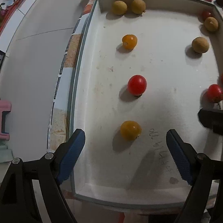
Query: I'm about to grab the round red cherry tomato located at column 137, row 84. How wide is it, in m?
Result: about 0.021 metres
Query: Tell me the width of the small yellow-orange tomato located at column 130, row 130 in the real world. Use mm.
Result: about 22 millimetres
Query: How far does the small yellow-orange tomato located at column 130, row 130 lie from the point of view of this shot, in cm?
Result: about 12.7 centimetres
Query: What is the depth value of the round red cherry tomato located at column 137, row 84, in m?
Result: about 0.133 metres
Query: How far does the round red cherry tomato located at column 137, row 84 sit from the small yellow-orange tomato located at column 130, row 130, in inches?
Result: about 1.9 inches
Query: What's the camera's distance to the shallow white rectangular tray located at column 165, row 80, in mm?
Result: about 151 millimetres
